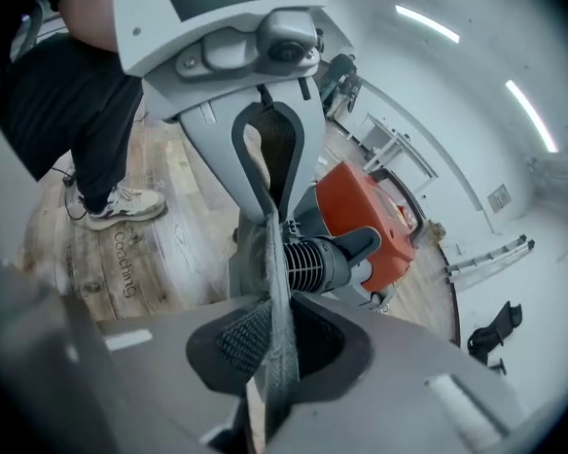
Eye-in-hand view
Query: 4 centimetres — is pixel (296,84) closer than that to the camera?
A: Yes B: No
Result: B
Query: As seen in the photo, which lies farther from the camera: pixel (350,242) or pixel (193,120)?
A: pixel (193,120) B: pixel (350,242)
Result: B
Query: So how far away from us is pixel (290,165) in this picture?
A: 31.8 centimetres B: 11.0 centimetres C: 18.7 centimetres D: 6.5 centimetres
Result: B
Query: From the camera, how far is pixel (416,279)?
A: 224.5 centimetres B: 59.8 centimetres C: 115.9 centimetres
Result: C
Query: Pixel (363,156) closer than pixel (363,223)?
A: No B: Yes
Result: A
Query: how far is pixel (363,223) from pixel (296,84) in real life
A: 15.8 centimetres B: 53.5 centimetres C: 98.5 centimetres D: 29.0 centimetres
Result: A
